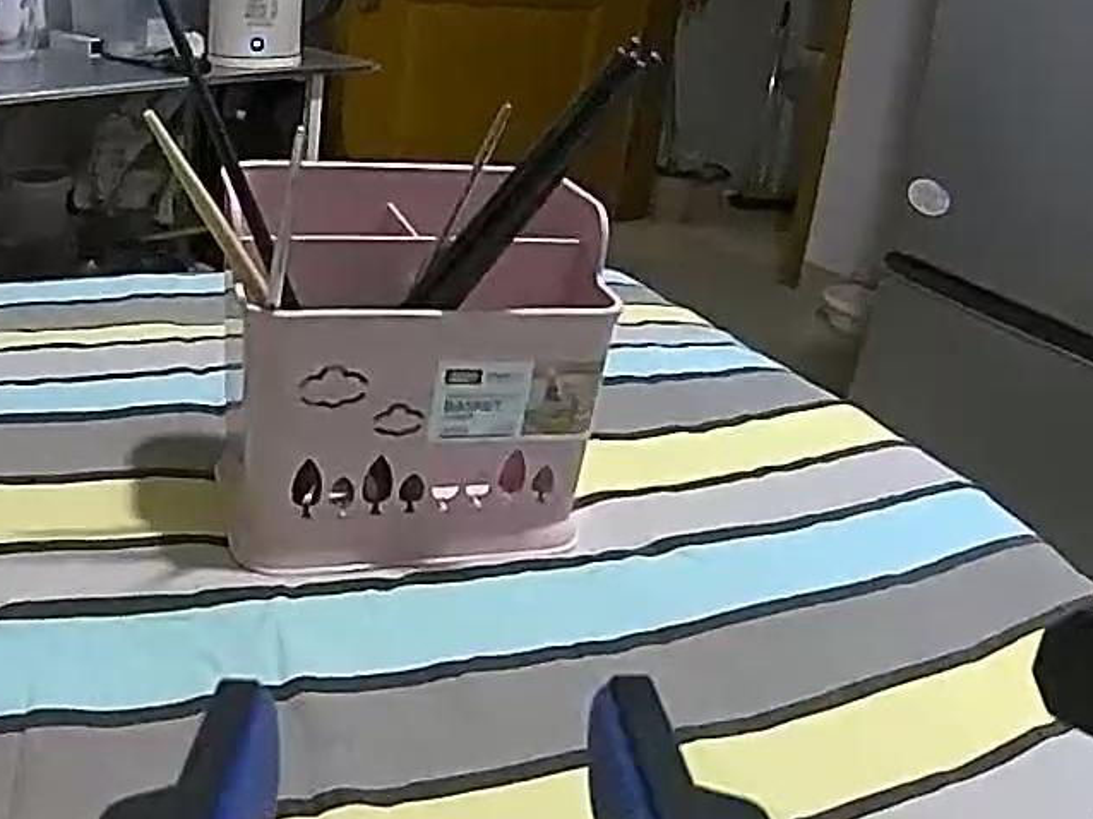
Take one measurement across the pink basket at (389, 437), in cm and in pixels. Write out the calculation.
Real size ≈ 13.8 cm
Opposite edges: (242, 366), (600, 372)
Size in pixels = √((600 − 242)² + (372 − 366)²) = 358 px
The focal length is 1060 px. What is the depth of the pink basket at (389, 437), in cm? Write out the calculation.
Distance from the camera = focal length × real size / size in pixels = 1060 × 13.8 / 358 = 40.9 cm
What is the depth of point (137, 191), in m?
1.776
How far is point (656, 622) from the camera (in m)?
0.398
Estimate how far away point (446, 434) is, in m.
0.406
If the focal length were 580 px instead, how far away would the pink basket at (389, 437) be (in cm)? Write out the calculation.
Distance from the camera = focal length × real size / size in pixels = 580 × 13.8 / 358 = 22.4 cm
